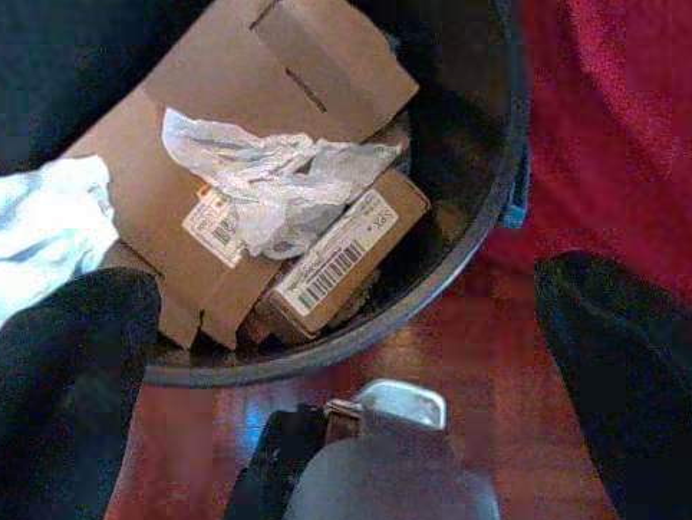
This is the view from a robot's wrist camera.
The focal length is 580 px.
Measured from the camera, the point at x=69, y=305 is 7.9 centimeters away.
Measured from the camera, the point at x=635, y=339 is 7.0 centimeters away.
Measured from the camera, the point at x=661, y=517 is 7.2 centimeters away.
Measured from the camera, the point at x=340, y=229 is 38.7 centimeters away.
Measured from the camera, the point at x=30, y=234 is 29.8 centimeters away.
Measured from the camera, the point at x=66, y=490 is 6.9 centimeters away.
